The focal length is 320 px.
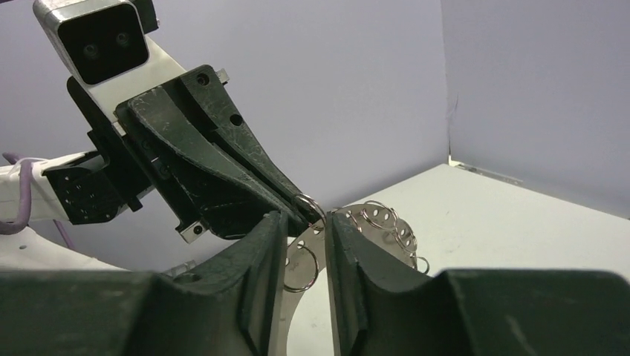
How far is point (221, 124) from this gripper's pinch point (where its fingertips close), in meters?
0.082

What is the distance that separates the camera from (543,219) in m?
0.608

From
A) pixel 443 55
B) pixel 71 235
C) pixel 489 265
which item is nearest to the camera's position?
pixel 489 265

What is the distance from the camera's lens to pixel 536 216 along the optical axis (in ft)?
2.029

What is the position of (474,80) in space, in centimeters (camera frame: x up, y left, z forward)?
(23.9, -39.7, 78.6)

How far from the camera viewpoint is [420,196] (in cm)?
77.7

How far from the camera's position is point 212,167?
17.5cm

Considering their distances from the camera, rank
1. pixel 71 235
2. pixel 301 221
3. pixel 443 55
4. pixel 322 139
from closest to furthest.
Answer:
pixel 301 221, pixel 71 235, pixel 322 139, pixel 443 55

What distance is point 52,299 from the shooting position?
3.2 cm

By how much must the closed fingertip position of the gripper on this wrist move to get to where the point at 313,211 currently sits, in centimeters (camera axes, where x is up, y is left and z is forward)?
(0.1, -0.3, 1.7)

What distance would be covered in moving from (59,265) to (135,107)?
323 millimetres

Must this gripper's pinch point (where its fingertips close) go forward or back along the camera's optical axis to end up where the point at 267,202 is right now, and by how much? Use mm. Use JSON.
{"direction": "forward", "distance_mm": 19}

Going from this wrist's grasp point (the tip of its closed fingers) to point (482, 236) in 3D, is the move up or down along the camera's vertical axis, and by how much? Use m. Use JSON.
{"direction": "down", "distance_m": 0.091}

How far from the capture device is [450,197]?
0.745 m

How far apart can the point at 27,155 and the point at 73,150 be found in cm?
6.3

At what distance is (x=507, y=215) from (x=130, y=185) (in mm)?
659

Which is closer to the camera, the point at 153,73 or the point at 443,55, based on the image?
the point at 153,73

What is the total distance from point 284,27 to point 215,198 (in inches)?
21.24

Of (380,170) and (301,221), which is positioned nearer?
(301,221)

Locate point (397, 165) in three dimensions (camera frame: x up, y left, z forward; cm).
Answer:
(3.4, -22.8, 87.3)

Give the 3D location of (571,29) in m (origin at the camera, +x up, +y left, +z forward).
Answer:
(0.267, -0.465, 0.572)

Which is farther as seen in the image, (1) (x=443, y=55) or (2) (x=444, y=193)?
(1) (x=443, y=55)

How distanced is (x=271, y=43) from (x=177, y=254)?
1.568ft

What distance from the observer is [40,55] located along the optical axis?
486 millimetres

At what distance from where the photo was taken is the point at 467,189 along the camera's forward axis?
76.4cm

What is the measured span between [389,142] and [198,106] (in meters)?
0.704

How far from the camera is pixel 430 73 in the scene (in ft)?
2.728
